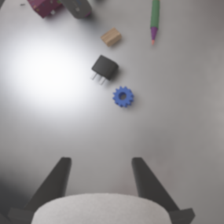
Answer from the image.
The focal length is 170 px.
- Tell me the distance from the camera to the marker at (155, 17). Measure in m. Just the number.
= 0.304
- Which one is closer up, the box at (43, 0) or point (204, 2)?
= point (204, 2)
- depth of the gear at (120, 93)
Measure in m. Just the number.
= 0.309
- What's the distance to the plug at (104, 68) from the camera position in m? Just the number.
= 0.311
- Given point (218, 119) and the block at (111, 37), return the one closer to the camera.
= point (218, 119)
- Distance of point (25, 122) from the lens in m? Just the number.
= 0.378
